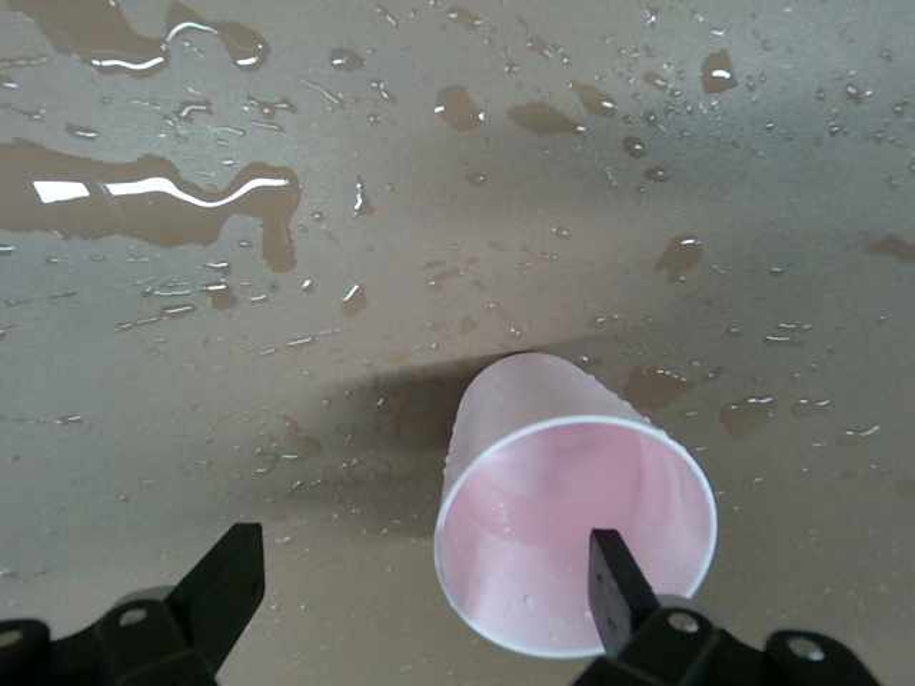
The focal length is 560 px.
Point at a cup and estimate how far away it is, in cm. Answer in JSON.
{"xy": [554, 460], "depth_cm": 22.1}
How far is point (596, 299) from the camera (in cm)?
21.4
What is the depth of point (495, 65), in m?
0.186
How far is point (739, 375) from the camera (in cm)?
22.7
